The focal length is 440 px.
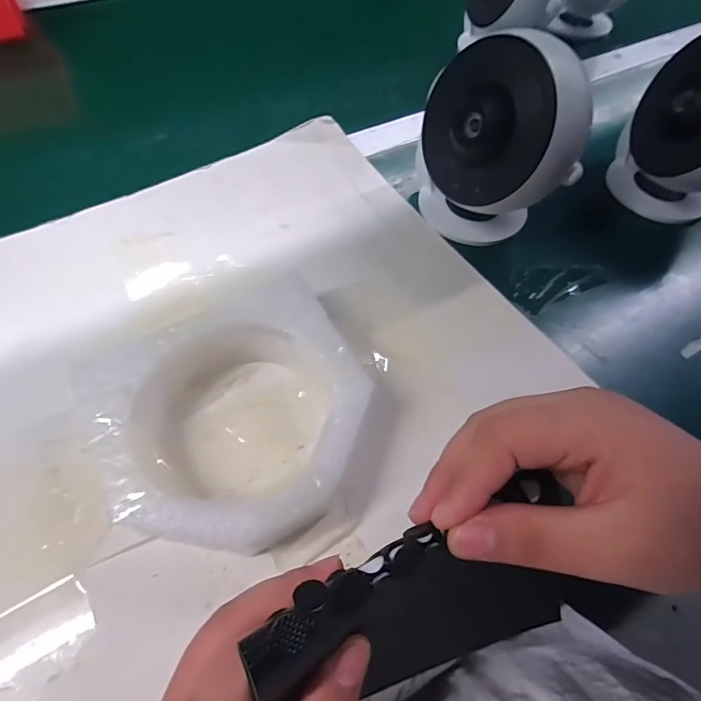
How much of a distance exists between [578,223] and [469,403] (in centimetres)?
24.3

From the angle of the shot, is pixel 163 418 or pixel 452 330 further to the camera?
pixel 452 330

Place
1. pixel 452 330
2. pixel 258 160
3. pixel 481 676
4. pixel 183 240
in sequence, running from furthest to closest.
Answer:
pixel 258 160 > pixel 183 240 > pixel 452 330 > pixel 481 676

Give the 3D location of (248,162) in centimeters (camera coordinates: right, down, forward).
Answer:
(-9.2, -16.9, 39.4)

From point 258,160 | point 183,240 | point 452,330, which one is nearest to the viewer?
point 452,330

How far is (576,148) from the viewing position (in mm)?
294

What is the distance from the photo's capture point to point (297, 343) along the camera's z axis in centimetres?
26.3

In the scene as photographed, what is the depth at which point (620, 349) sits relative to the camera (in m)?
0.313

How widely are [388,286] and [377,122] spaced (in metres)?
0.218

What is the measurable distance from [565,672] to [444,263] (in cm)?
27.1

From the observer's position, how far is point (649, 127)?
36.3 centimetres

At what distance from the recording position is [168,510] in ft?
0.682

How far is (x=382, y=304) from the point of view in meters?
0.327

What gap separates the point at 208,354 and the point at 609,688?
0.278m

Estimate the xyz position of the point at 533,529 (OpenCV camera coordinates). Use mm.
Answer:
(59, 58, 142)

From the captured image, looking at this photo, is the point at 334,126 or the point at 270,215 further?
the point at 334,126

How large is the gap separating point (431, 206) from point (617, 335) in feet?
0.588

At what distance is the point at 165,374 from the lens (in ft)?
0.829

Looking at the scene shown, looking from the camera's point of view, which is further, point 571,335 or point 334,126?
point 334,126

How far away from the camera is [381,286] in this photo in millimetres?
335

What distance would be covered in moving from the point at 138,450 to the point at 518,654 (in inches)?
9.44

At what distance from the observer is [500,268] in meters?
0.354

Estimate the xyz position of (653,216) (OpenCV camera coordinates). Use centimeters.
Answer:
(27.1, -12.0, 39.2)
